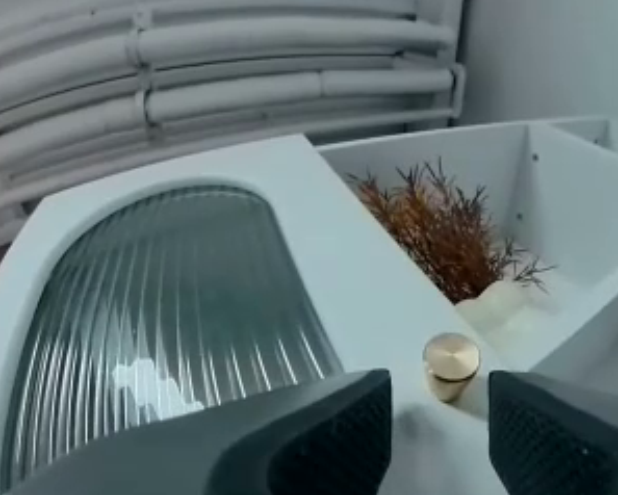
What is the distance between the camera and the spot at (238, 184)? About 25.8 cm
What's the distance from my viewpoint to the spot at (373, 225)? About 20.0 cm
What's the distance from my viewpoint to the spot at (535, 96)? About 78.7 cm
